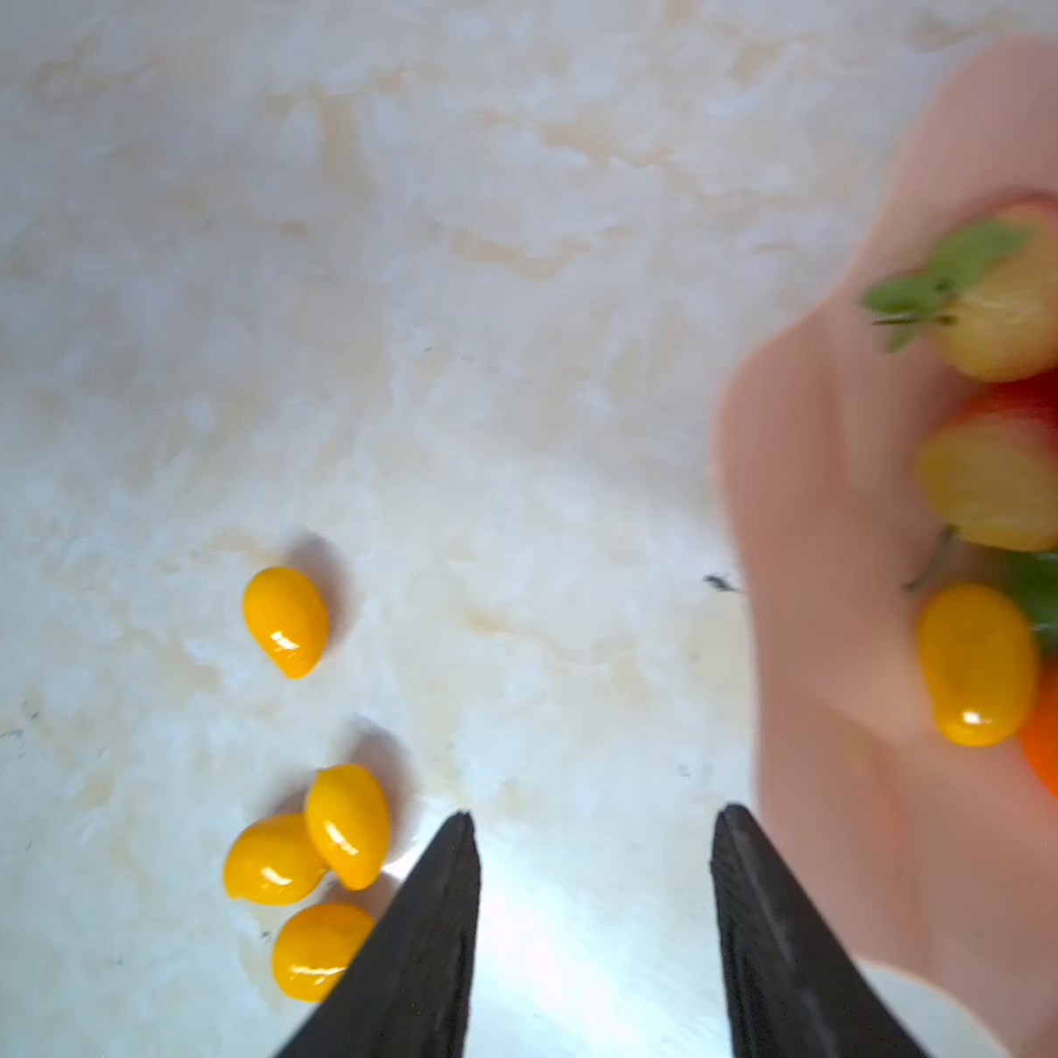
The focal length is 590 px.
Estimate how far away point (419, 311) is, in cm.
24.4
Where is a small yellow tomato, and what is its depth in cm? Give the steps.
Position in the image: (979, 655)
Opposite edges: (925, 678), (1037, 647)
Size in the image = √((1037 − 925)² + (678 − 647)²) = 116 px
True size ≈ 2.9 cm
Distance = focal length × true size ÷ size in the image = 590 × 2.9 ÷ 116 = 14.8 cm
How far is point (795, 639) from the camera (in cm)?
15.4
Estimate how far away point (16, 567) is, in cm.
26.9
